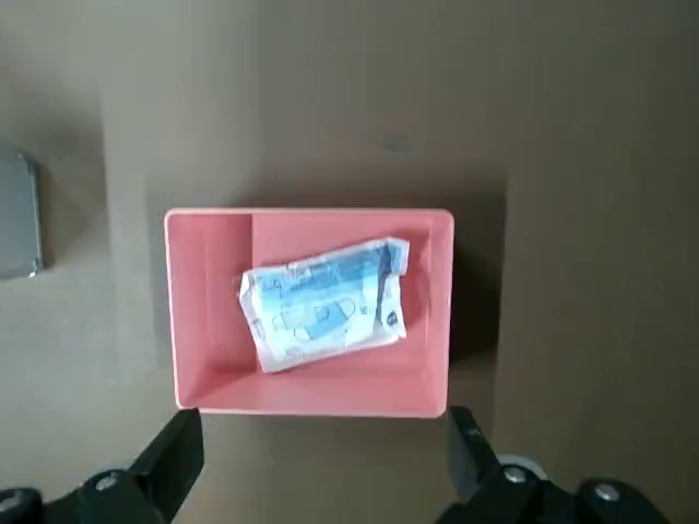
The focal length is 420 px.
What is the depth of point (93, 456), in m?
0.633
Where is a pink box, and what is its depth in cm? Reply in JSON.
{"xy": [209, 329], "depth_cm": 58.2}
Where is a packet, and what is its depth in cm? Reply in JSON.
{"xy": [322, 305], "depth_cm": 55.5}
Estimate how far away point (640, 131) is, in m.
0.533
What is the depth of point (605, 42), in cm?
51.8
